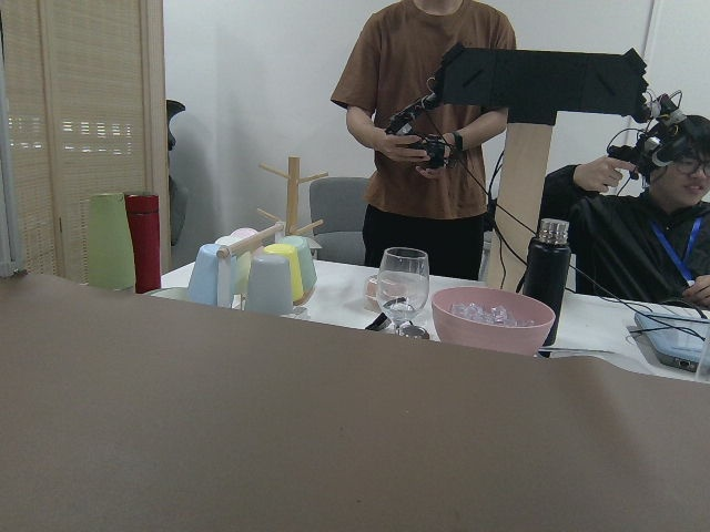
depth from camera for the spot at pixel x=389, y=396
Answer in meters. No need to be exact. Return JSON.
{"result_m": 0.52}
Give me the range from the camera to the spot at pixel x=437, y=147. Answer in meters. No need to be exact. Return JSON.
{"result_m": 1.40}
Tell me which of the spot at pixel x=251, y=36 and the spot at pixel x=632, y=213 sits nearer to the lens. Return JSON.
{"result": "spot at pixel x=632, y=213"}
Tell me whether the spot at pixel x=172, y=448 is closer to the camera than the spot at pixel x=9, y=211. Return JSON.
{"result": true}
